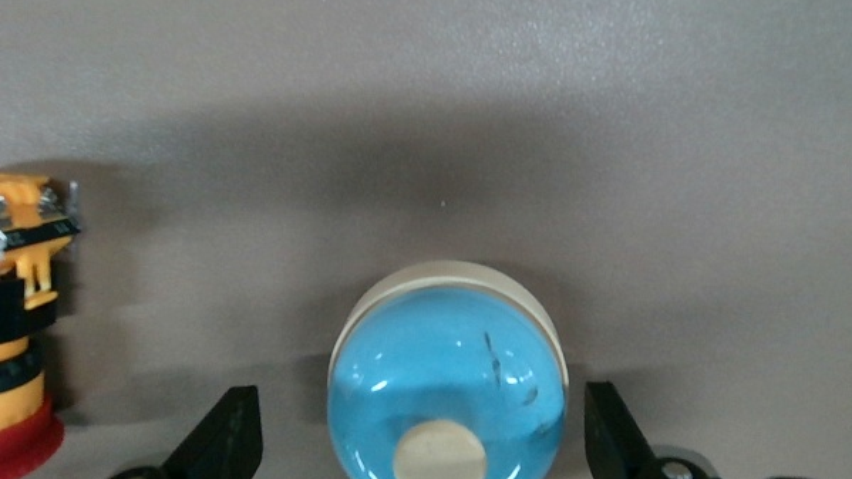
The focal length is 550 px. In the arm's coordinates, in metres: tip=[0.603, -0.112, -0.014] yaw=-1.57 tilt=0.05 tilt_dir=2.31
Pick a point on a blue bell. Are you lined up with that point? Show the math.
Blue bell: at (448, 405)
Going straight down, the gripper lands at: (422, 394)
Offset right in the image ≈ 0.010 m
Offset up in the image ≈ 0.020 m
Image right, in the arm's axes = (cos(yaw), sin(yaw)) = (cos(-1.57), sin(-1.57)) = (0.001, -1.000)
Image up, in the arm's axes = (-sin(yaw), cos(yaw)) = (1.000, 0.001)
Move = offset right × image right + offset up × image up = 0.010 × (0.001, -1.000) + 0.020 × (1.000, 0.001) = (0.020, -0.010) m
Target = tip + move = (0.603, -0.112) + (0.020, -0.010) = (0.623, -0.122) m
Distance to move = √(0.020² + (-0.010)²) = 0.022 m
Lined up (within 0.02 m)? 0.022 ≥ 0.02, so no
